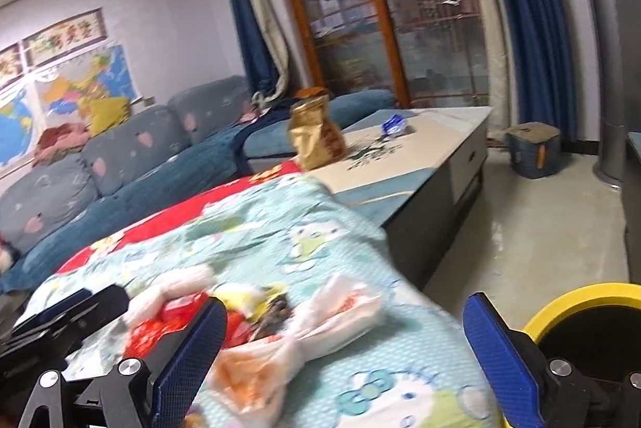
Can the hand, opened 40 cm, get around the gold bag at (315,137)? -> yes
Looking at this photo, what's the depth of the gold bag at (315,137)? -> 113.6 cm
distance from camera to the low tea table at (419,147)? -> 113.2 cm
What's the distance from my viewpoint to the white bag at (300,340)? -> 24.9 cm
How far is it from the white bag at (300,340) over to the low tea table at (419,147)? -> 100.6 cm
